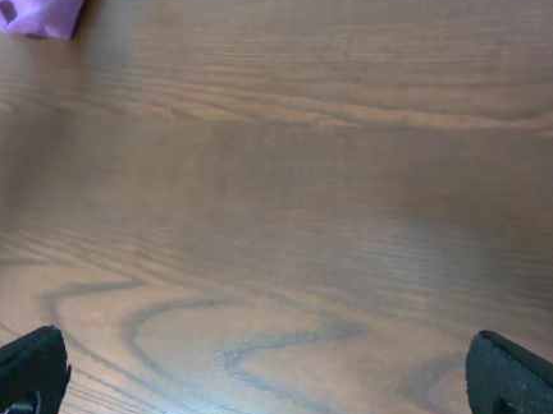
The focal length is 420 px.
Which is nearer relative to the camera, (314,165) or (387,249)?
(387,249)

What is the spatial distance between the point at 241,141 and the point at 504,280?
25.5 centimetres

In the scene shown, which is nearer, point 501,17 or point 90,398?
point 90,398

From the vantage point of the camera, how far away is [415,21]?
42.2cm

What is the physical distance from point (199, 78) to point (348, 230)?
248 millimetres

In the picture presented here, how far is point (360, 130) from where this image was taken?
38.2 cm

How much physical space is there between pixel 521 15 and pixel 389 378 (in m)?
0.349

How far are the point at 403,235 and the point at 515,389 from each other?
262 millimetres

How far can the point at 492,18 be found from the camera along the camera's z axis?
0.400 metres

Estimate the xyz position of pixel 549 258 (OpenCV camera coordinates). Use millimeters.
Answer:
(194, 37, 299)

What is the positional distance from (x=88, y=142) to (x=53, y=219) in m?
0.096

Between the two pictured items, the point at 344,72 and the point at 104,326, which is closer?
the point at 104,326

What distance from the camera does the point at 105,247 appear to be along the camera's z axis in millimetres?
396

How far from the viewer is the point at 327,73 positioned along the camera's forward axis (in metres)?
0.420

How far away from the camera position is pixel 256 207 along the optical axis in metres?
0.375

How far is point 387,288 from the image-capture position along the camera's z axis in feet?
1.042

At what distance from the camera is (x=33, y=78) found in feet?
1.768

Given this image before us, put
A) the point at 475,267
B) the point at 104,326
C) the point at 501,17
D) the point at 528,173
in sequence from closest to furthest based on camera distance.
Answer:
the point at 475,267, the point at 528,173, the point at 104,326, the point at 501,17

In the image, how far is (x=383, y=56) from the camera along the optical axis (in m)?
0.412

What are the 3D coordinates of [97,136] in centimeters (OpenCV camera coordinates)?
(-20.3, -8.1, 46.4)

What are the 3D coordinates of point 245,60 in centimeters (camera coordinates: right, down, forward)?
(-3.5, -16.1, 45.5)

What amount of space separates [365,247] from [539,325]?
0.417 feet

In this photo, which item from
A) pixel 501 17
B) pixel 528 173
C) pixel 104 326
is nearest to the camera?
pixel 528 173
